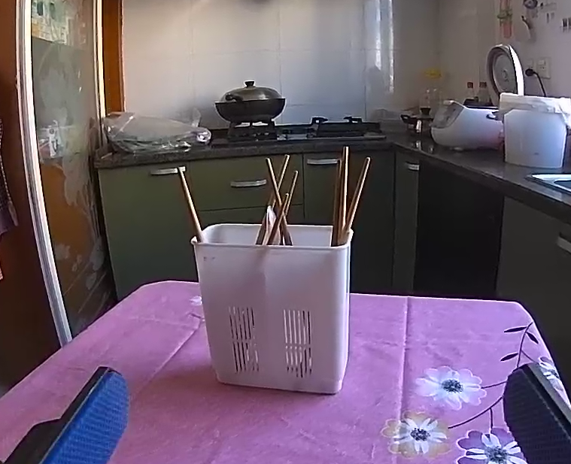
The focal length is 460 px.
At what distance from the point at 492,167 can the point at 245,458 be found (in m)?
1.133

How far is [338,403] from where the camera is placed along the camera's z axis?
1.390ft

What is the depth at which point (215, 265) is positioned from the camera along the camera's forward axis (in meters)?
0.416

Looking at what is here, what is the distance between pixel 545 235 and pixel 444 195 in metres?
0.565

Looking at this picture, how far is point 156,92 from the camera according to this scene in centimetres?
226.9

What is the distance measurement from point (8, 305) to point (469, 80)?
2.209 meters

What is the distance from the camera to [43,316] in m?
1.394

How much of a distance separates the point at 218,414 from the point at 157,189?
1574mm

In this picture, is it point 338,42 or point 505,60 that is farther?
point 338,42

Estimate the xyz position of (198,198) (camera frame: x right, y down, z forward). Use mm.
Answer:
(-360, -141, 1906)

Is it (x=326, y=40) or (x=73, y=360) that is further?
(x=326, y=40)

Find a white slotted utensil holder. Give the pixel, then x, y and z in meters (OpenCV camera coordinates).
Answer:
(273, 306), at (-0.011, 0.067, 0.416)

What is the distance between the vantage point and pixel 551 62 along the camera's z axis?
1.523m

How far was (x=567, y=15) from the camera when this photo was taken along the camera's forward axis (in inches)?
54.05

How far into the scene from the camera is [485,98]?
1.907 m

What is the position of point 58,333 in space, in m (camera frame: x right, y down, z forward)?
(-0.764, 0.332, 1.394)

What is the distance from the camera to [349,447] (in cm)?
36.3

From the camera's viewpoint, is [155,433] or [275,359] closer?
[155,433]
